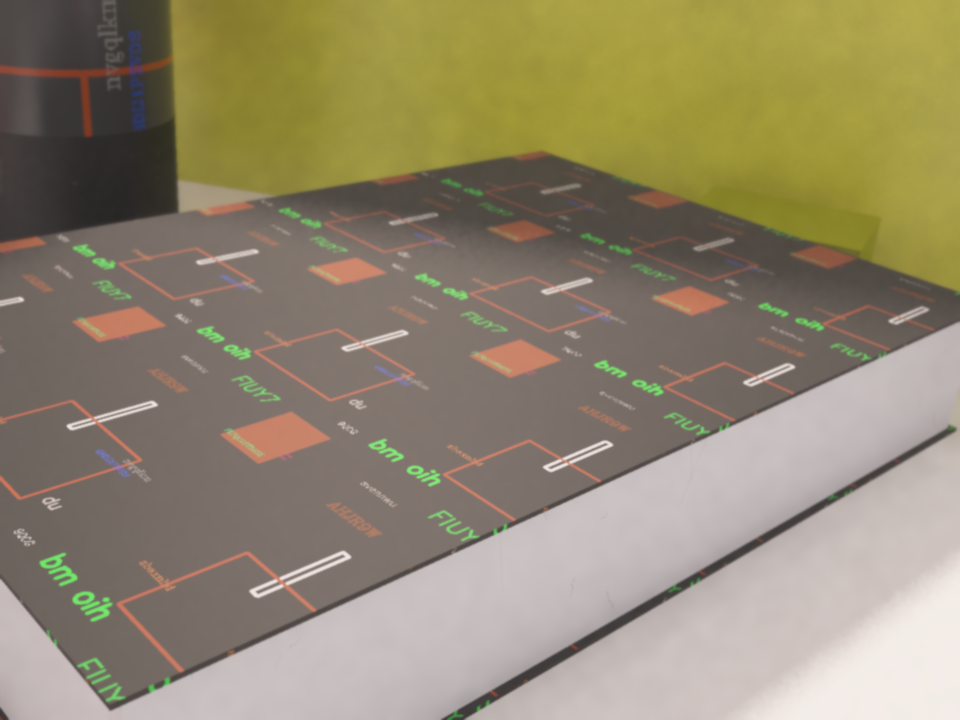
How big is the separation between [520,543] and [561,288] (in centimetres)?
9.2

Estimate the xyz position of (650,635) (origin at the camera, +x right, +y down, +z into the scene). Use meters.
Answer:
(0.030, 0.048, 0.198)

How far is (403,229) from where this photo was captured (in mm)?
280

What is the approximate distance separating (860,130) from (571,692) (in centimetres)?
22.8

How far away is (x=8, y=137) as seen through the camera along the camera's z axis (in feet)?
1.02

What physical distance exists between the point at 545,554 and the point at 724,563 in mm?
55

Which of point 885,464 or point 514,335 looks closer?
point 514,335

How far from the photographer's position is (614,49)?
0.36 m

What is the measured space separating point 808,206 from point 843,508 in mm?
130

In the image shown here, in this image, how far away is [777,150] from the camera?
35.5 cm

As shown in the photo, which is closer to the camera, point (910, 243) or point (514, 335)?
point (514, 335)

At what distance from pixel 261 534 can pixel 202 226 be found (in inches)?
5.17

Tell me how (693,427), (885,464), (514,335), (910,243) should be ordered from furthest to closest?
(910,243), (885,464), (514,335), (693,427)

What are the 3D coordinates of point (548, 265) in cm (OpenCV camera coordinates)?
(1.6, -2.2, 26.5)

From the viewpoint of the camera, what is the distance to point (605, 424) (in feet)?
0.64

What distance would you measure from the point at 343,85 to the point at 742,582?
0.24 meters

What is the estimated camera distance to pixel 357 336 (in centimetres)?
22.1

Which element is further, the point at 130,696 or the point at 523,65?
the point at 523,65

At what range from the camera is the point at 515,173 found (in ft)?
1.09

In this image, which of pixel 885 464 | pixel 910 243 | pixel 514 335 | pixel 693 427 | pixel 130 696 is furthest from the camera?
pixel 910 243

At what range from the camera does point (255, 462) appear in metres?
0.17

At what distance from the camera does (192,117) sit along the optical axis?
0.40 m

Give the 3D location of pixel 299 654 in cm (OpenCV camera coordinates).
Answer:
(-2.3, 3.8, 14.7)
